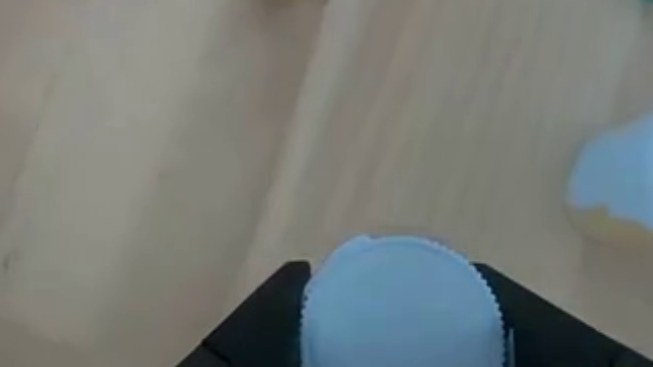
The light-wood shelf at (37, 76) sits 236mm from the camera.
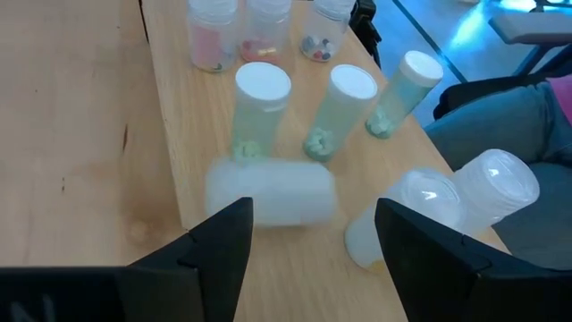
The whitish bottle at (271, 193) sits 145mm from the camera.
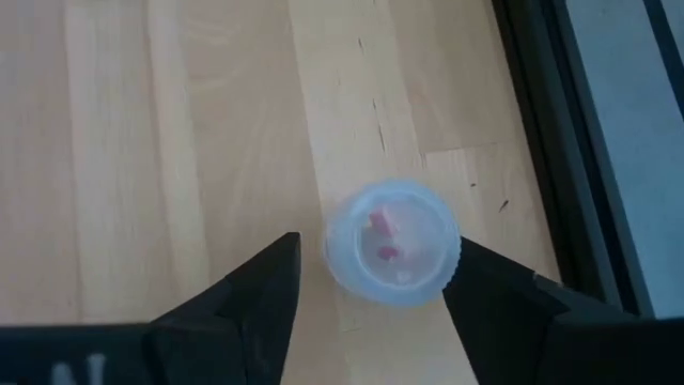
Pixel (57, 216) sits 128mm from the camera.
